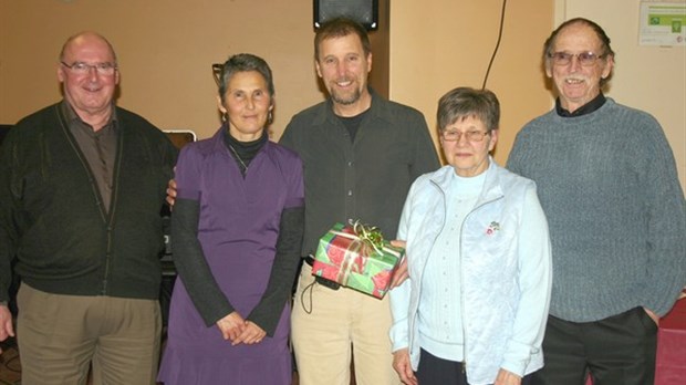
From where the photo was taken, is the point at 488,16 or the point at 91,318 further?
the point at 488,16

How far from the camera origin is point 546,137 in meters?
1.97

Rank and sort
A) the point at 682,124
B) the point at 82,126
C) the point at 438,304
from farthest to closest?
the point at 682,124 > the point at 82,126 > the point at 438,304

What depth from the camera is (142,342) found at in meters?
2.17

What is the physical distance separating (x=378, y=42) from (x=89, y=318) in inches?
92.3

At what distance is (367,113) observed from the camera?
2.28 m

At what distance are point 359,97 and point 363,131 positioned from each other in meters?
0.12

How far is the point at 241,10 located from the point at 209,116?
0.89 meters

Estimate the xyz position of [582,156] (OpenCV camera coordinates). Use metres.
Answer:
(0.75, -0.11, 1.88)

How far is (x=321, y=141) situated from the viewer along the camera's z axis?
7.45 ft

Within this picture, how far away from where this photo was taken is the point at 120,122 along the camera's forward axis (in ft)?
7.32

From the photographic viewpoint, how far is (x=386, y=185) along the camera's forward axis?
7.33 ft

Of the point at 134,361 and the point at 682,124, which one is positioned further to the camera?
the point at 682,124

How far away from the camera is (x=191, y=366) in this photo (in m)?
1.95

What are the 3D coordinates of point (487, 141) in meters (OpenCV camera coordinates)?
(0.43, -0.15, 1.80)

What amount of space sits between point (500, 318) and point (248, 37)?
372 cm

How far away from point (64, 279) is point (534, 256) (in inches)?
60.7

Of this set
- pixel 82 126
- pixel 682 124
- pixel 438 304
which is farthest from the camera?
pixel 682 124

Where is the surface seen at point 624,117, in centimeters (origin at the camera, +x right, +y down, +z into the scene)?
(88, -23, 188)

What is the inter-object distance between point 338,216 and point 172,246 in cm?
59

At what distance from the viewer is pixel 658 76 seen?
303cm

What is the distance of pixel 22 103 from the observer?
4.87 meters
